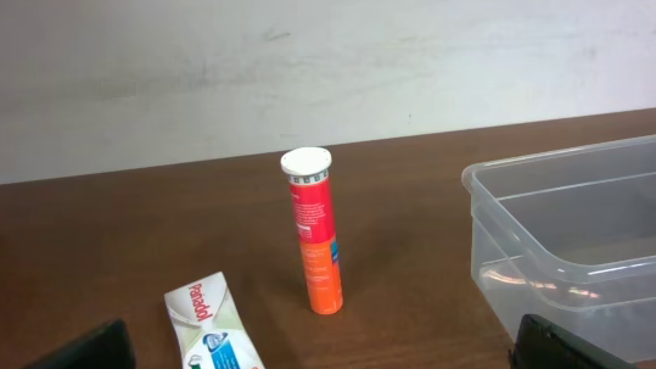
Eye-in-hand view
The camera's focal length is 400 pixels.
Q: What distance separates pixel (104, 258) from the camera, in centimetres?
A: 42.9 centimetres or so.
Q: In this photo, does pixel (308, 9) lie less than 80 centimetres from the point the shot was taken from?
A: yep
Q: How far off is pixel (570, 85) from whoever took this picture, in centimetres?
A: It's roughly 61.1 centimetres from the lens.
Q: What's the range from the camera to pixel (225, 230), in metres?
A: 0.452 metres.
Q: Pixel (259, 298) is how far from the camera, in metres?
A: The depth is 0.347 metres.
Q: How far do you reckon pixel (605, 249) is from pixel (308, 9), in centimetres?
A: About 45.3 centimetres.
